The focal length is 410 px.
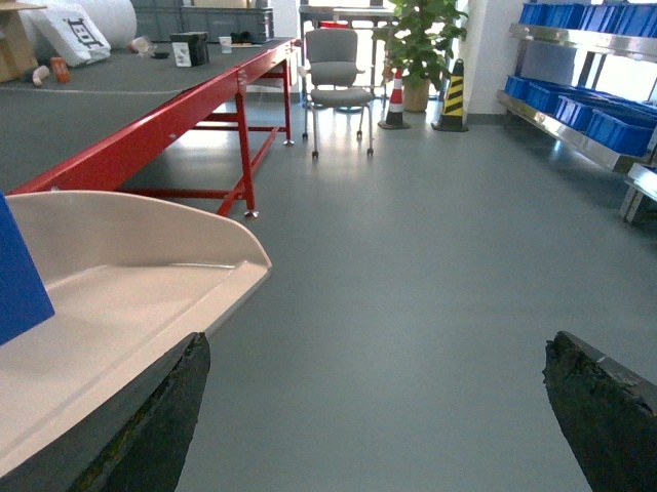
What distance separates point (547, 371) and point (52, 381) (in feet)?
0.73

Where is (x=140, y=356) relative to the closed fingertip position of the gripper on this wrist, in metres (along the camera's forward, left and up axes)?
(0.108, 0.109, -0.029)

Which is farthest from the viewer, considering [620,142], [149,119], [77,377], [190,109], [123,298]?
[620,142]

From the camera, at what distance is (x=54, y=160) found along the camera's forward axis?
0.87 metres

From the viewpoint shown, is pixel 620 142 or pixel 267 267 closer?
pixel 267 267

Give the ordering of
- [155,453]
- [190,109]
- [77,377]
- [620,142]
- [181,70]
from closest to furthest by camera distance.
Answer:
1. [155,453]
2. [77,377]
3. [190,109]
4. [181,70]
5. [620,142]

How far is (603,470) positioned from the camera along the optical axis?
3.11 inches

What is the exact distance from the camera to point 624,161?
226.8cm

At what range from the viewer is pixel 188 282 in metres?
0.28

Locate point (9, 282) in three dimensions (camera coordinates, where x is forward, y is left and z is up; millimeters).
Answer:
(226, 181, -15)

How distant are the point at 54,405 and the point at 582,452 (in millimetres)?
216

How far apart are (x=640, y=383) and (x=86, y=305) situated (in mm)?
281

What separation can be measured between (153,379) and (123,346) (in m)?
0.17

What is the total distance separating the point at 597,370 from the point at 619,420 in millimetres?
11

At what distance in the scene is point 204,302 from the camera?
246mm

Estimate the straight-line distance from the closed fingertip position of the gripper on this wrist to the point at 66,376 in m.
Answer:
0.19

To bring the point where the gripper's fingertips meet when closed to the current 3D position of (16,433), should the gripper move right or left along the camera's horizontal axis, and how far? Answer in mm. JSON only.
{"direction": "left", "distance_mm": 150}

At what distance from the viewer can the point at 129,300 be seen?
0.26 metres

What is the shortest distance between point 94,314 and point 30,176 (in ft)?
2.44

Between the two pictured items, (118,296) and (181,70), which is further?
(181,70)

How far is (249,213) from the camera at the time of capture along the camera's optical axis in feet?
7.87

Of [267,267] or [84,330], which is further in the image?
[267,267]

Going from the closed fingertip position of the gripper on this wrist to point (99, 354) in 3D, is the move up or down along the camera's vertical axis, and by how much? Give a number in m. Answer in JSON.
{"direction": "down", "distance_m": 0.031}

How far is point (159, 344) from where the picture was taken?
0.711 ft

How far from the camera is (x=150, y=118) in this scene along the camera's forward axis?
114.3 cm

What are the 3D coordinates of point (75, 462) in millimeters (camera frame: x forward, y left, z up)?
(61, 39, -31)

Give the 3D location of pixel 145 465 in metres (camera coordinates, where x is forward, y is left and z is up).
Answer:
(0.073, 0.034, -0.038)
